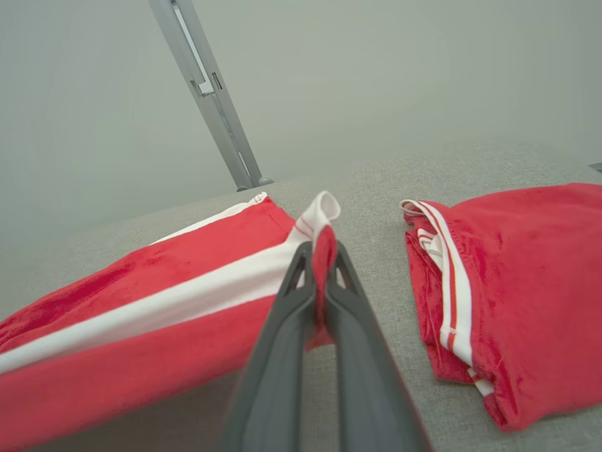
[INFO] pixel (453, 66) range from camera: 0.624 metres
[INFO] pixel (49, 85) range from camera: 0.682 metres
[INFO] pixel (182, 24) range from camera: 0.611 metres
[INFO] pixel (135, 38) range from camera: 0.623 metres
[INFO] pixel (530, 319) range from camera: 0.170 metres
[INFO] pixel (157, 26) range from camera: 0.610 metres
